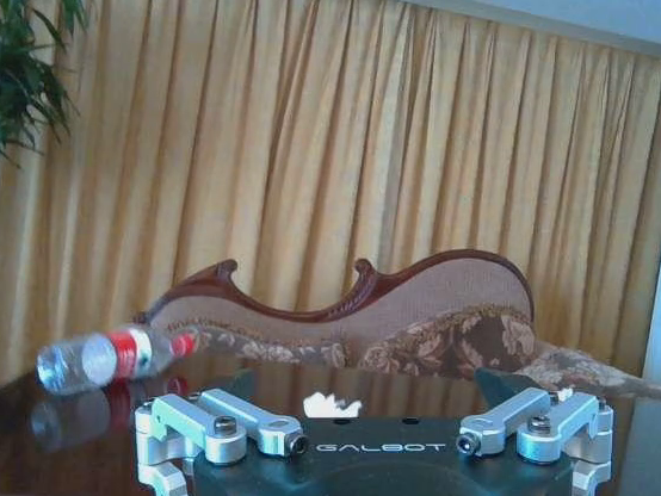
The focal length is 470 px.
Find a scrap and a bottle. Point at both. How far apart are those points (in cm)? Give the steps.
Scrap: pixel (332, 405), depth ≈ 54.0 cm
Bottle: pixel (109, 357), depth ≈ 56.2 cm
Gap in the image plane ≈ 27.4 cm
Depth gap = 56.2 - 54.0 = 2.2 cm
Distance = sqrt(gap in the image plane^2 + depth gap^2) = sqrt(27.4^2 + 2.2^2) = 27.5 cm
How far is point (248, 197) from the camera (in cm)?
241.4
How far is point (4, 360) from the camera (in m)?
2.288
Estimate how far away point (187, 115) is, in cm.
236.8
